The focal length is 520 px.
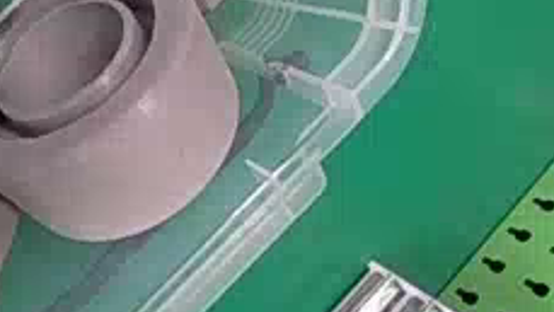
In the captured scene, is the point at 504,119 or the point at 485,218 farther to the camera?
the point at 485,218

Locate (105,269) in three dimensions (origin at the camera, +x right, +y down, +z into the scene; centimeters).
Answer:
(-6.4, 4.3, 18.8)

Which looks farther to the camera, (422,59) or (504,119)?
(504,119)

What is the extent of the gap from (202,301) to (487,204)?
1.657 feet

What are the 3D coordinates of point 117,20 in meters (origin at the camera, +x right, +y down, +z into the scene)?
(-0.056, -0.047, 0.178)

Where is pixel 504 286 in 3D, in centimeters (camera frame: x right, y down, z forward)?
(24.9, 14.5, 60.3)

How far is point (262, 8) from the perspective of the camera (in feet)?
0.825

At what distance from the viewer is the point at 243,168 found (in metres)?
0.195

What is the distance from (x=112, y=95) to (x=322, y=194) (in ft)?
0.969

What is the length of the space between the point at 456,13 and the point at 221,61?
1.110 ft

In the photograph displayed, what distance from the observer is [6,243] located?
0.594 ft

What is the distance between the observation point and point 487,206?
24.45 inches

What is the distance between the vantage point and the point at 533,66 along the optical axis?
0.577m

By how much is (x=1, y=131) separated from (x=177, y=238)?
0.070 metres

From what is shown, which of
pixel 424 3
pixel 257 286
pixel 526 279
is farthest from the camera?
pixel 526 279

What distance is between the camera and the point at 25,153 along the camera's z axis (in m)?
0.153

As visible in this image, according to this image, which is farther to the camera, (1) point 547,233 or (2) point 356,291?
(1) point 547,233

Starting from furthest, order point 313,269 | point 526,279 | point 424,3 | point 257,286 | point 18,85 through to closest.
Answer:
1. point 526,279
2. point 313,269
3. point 257,286
4. point 424,3
5. point 18,85

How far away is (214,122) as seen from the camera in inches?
7.06

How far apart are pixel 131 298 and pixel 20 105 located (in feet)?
0.249

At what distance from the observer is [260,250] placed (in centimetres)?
20.1

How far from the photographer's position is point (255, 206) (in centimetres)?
18.7

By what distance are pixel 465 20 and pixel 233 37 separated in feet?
0.970
